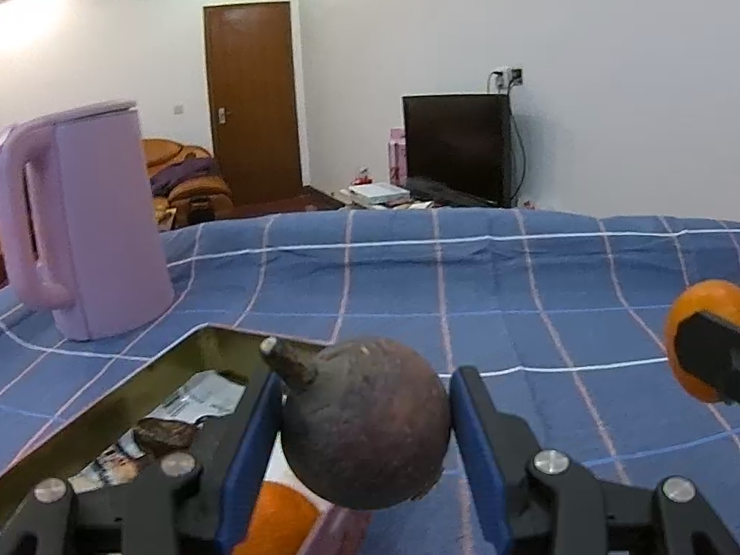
Is the large dark purple fruit near (367, 409) too wide for the jaws at an opening of 9 cm?
A: No
B: Yes
Answer: A
In the image, is the large dark purple fruit near (367, 409) up or down from the TV near (456, 136)?
A: down
B: up
Answer: A
Would carrying the large dark purple fruit near (367, 409) to the TV near (456, 136) move it farther from the camera or closer to the camera?
A: closer
B: farther
Answer: B
